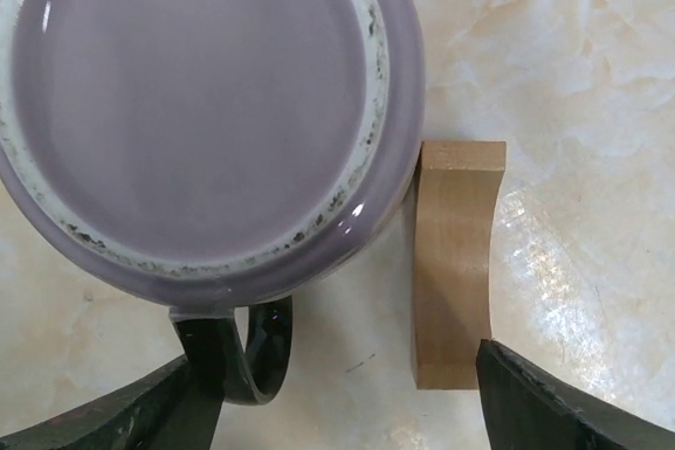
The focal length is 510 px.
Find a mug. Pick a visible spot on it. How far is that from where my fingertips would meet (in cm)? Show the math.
Where the fingertips would meet: at (350, 351), depth ≈ 14.9 cm
Mug: at (204, 123), depth ≈ 8.6 cm
Forward = object depth - fingertip depth = 8.6 - 14.9 = -6.3 cm
Right of the fingertips ≈ -2.3 cm
Down from the fingertips ≈ -4.7 cm
Distance = sqrt(forward^2 + right^2 + down^2) = sqrt((-6.3)^2 + (-2.3)^2 + (-4.7)^2) = 8.2 cm
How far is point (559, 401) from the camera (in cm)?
9.6
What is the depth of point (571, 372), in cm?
18.0
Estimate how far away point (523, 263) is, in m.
0.17
